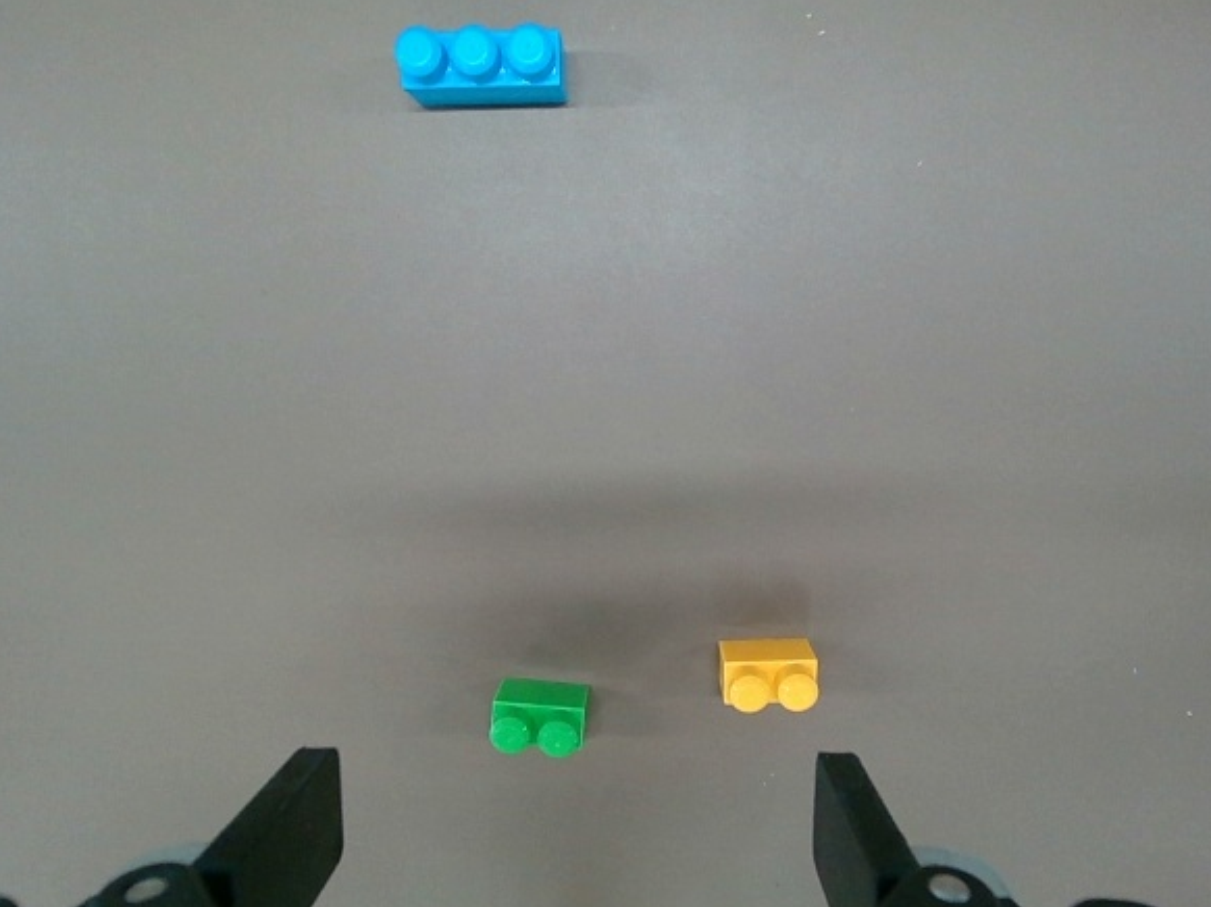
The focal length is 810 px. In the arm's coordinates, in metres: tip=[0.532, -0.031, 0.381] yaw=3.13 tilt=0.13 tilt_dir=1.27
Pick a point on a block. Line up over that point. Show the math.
Block: pixel (471, 67)
Where the gripper would land: (637, 439)
Offset right in the image ≈ -0.090 m
Offset up in the image ≈ 0.225 m
Image right, in the arm's axes = (cos(yaw), sin(yaw)) = (cos(3.13), sin(3.13)) = (-1.000, 0.012)
Image up, in the arm's axes = (-sin(yaw), cos(yaw)) = (-0.012, -1.000)
Move = offset right × image right + offset up × image up = -0.090 × (-1.000, 0.012) + 0.225 × (-0.012, -1.000) = (0.087, -0.226) m
New position = tip + move = (0.532, -0.031) + (0.087, -0.226) = (0.619, -0.257) m
Distance to move = √(0.087² + (-0.226)²) = 0.242 m
Lined up already (within 0.02 m)? 0.242 ≥ 0.02, so no
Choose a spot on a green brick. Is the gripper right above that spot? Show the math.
Green brick: pixel (539, 712)
Where the gripper would land: (637, 439)
Offset right in the image ≈ -0.068 m
Offset up in the image ≈ -0.176 m
Image right, in the arm's axes = (cos(yaw), sin(yaw)) = (cos(3.13), sin(3.13)) = (-1.000, 0.012)
Image up, in the arm's axes = (-sin(yaw), cos(yaw)) = (-0.012, -1.000)
Move = offset right × image right + offset up × image up = -0.068 × (-1.000, 0.012) + (-0.176) × (-0.012, -1.000) = (0.070, 0.175) m
New position = tip + move = (0.532, -0.031) + (0.070, 0.175) = (0.602, 0.144) m
Distance to move = √(0.070² + 0.175²) = 0.188 m
Lined up (within 0.02 m)? 0.188 ≥ 0.02, so no
